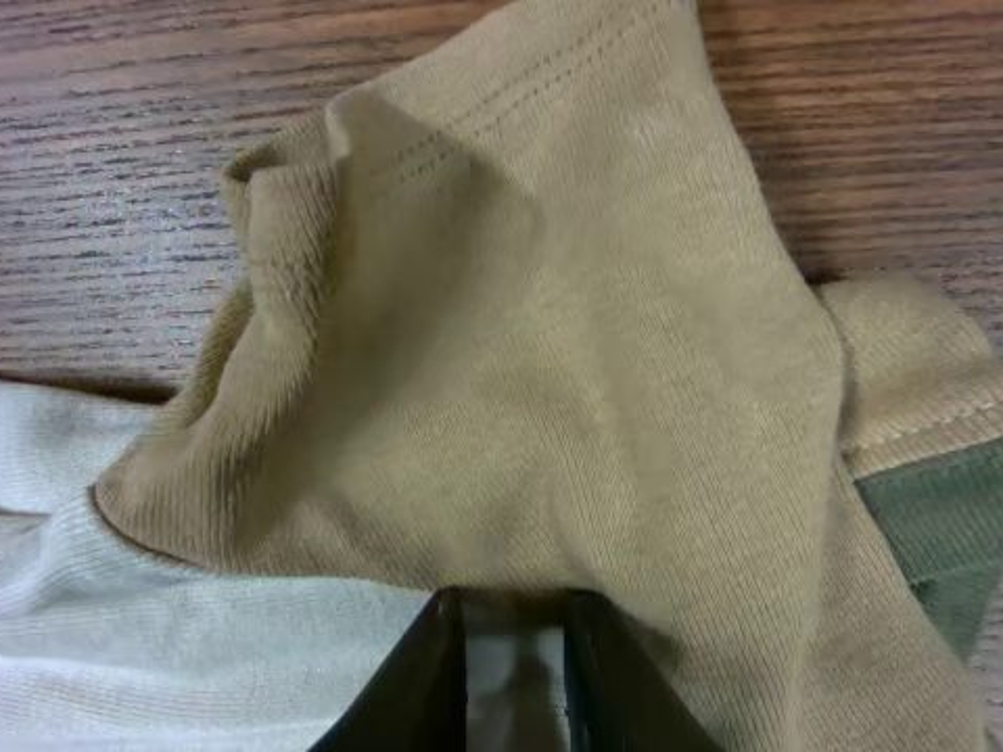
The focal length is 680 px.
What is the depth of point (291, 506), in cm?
10.1
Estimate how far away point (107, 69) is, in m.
0.10
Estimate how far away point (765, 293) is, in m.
0.09
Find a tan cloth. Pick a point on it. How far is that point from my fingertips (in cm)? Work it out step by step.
Where the fingertips would meet: pixel (529, 622), depth ~ 9.5 cm
Tan cloth: pixel (510, 397), depth ~ 10.0 cm
Forward = object depth - fingertip depth = 10.0 - 9.5 = 0.5 cm
Right of the fingertips ~ -0.3 cm
Down from the fingertips ~ -3.1 cm
Distance = sqrt(forward**2 + right**2 + down**2) = sqrt(0.5**2 + (-0.3)**2 + (-3.1)**2) = 3.2 cm
